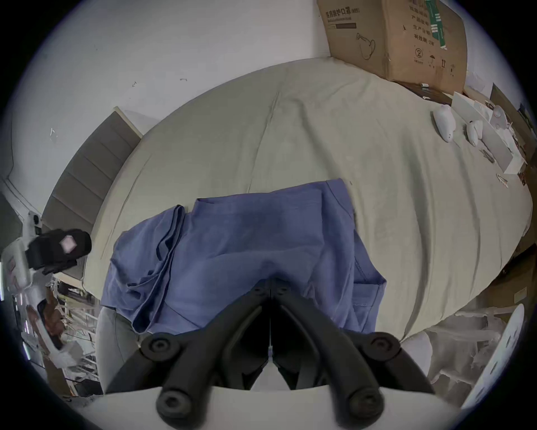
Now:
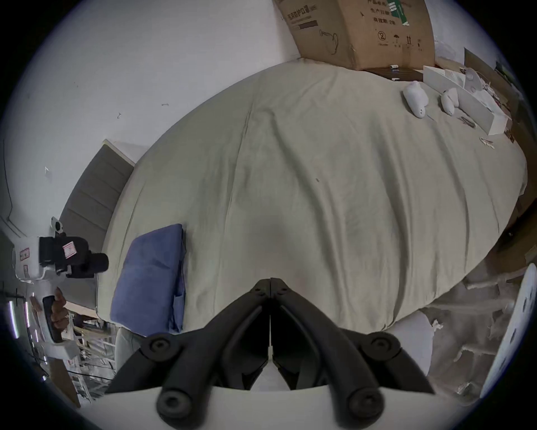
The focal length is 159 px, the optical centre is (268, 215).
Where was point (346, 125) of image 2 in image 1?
[378, 132]
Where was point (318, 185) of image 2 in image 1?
[349, 188]
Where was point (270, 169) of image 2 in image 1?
[297, 161]
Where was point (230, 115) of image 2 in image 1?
[254, 99]
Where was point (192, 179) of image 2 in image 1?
[204, 158]
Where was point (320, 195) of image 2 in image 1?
[351, 199]
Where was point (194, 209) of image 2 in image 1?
[204, 191]
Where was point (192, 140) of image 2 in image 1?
[209, 118]
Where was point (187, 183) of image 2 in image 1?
[199, 161]
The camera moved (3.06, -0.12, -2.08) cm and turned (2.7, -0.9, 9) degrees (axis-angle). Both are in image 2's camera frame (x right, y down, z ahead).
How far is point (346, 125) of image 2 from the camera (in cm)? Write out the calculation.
In image 1: (378, 132)
Lens distortion: too large to triangulate
Estimated depth ≈ 22.4 cm
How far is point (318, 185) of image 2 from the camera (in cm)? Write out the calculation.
In image 1: (349, 188)
Lens distortion: too large to triangulate
Estimated depth ≈ 19.4 cm
